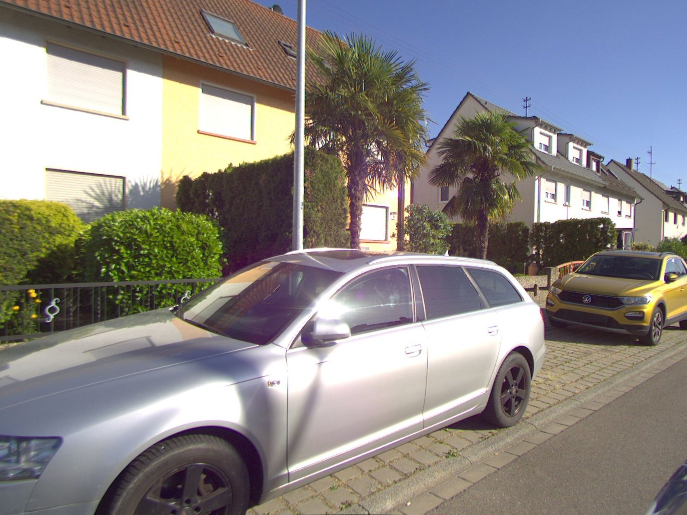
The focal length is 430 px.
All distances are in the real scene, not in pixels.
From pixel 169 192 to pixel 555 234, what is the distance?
14.4 meters

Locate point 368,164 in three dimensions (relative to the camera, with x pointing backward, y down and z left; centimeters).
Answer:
(-918, -194, -53)

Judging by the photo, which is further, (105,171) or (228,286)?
(105,171)

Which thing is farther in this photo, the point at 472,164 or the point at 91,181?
the point at 472,164

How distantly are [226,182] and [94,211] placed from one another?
4.00 m

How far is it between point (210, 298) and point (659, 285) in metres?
7.45

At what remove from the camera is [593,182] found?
28800 mm

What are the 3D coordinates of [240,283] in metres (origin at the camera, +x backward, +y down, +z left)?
(-3.41, 0.20, 0.82)

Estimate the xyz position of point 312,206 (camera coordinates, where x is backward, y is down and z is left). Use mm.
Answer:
(-6607, -761, 476)

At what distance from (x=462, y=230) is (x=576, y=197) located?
36.8 feet

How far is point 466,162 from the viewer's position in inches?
520

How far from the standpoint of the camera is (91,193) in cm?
1013

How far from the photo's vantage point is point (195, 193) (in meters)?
9.71

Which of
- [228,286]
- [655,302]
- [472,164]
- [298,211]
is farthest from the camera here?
[472,164]

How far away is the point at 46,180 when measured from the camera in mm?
9585

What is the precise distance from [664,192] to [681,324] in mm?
43144

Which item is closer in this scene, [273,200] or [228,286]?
[228,286]

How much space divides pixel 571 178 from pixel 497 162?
17.7 m

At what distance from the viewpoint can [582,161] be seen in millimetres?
29304

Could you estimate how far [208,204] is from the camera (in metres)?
9.44

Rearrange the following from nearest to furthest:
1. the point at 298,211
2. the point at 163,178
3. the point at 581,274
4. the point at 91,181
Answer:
the point at 298,211
the point at 581,274
the point at 91,181
the point at 163,178

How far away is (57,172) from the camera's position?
9.71m

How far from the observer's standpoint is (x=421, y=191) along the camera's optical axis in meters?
29.9
